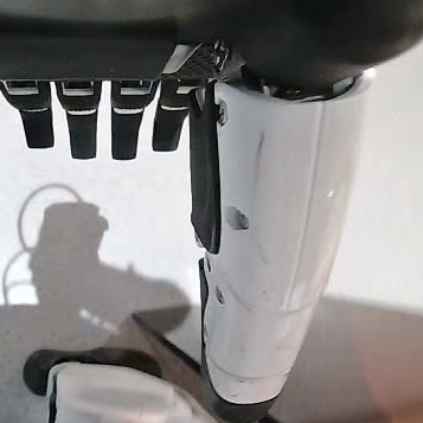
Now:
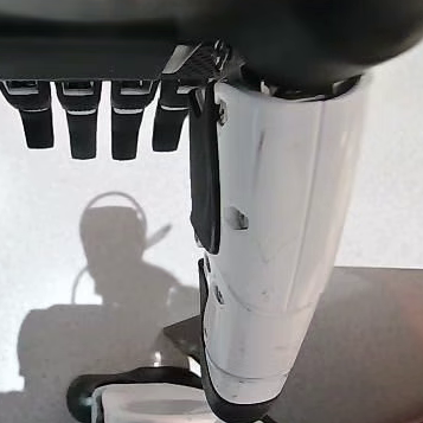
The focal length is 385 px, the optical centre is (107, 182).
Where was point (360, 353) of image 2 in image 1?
[306, 372]
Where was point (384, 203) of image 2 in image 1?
[352, 238]
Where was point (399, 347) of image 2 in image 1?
[342, 373]
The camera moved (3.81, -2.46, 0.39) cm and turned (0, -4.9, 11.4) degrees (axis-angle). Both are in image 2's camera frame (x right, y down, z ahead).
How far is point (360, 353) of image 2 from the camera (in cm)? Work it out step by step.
In image 1: (306, 372)
Lens distortion: small
Corrected for the turn = (306, 372) rotated by (0, 4.9, -11.4) degrees = (386, 334)
Shift in x = 386 − 360 = 26 px
Pixels from centre = 386 − 107 = 279 px
Depth = (focal length × move right − pixels from centre × move ahead) / shift = (385 × 3.81 − 279 × 0.39) / 26 = (1466.85 − 108.81) / 26 = 1358.04 / 26 = 52.2 cm
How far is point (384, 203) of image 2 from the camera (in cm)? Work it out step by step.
In image 1: (352, 238)
Lens distortion: small
Corrected for the turn = (352, 238) rotated by (0, 4.9, -11.4) degrees = (408, 185)
Shift in x = 408 − 384 = 24 px
Pixels from centre = 408 − 107 = 301 px
Depth = (focal length × move right − pixels from centre × move ahead) / shift = (385 × 3.81 − 301 × 0.39) / 24 = (1466.85 − 117.39) / 24 = 1349.46 / 24 = 56.2 cm
